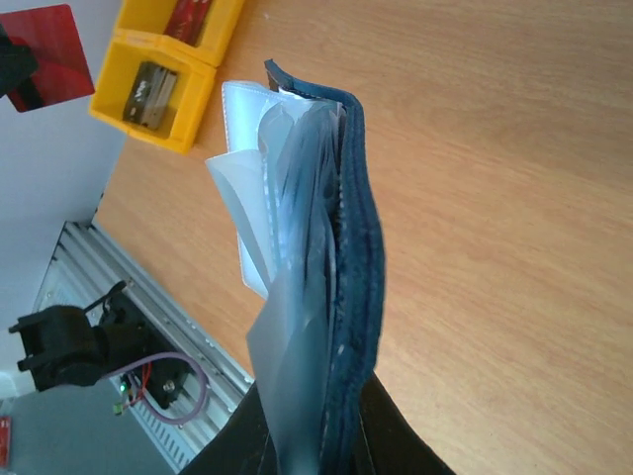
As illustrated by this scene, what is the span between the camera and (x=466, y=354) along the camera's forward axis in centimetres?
32.6

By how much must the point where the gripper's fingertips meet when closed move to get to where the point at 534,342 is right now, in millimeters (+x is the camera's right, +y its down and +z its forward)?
(172, 51, 205)

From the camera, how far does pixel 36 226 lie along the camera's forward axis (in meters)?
0.68

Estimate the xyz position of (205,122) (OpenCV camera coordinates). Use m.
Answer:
(-0.151, -0.156, 0.539)

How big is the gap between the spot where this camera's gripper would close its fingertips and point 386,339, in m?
0.28

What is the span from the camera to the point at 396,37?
15.63 inches

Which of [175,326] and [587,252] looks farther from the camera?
[175,326]

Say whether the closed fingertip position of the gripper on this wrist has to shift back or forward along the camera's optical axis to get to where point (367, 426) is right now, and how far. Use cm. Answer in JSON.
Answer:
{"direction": "back", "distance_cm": 3.6}

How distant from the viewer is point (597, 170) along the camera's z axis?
292 mm

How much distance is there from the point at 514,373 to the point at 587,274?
0.09 m

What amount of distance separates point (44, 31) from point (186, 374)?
0.40m

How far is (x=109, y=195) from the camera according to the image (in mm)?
648

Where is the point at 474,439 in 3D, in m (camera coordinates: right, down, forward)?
(0.131, 0.168, 0.315)

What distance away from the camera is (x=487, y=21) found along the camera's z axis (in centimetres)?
35.0

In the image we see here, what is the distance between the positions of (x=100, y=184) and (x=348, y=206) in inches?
30.82

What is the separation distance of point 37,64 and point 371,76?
11.54 inches

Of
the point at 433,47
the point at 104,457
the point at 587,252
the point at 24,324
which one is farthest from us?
the point at 104,457

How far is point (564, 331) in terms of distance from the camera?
0.956 ft

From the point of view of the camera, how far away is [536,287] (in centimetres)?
30.5

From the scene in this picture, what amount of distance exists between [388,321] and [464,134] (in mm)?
185

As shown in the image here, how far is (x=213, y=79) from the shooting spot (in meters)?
0.51

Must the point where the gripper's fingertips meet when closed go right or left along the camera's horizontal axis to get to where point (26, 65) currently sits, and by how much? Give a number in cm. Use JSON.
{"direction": "left", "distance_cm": 17.6}

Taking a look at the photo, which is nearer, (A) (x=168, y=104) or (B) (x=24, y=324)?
(B) (x=24, y=324)

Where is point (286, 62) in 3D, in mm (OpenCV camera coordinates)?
(-33, -210, 473)

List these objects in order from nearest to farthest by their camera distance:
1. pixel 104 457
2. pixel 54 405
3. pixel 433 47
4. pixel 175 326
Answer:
pixel 433 47 → pixel 175 326 → pixel 104 457 → pixel 54 405

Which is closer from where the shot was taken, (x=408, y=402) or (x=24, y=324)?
(x=408, y=402)

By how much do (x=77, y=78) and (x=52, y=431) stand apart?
64.6cm
